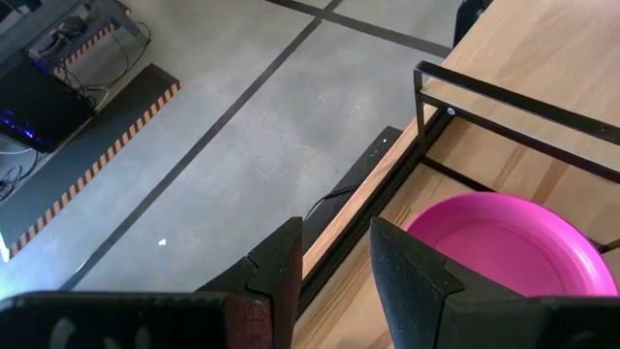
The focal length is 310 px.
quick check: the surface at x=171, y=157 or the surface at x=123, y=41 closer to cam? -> The surface at x=171, y=157 sits closer.
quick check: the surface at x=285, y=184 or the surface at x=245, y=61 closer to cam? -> The surface at x=285, y=184 sits closer.
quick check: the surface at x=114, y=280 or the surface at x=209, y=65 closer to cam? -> The surface at x=114, y=280 sits closer.
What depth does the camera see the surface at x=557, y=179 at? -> Somewhere near 0.36 meters.
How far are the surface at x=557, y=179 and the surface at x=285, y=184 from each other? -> Somewhere around 1.25 meters.
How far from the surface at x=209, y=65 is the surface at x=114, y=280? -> About 1.45 meters, straight-line.
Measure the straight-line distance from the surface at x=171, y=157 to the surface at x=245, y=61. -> Just about 0.78 meters.
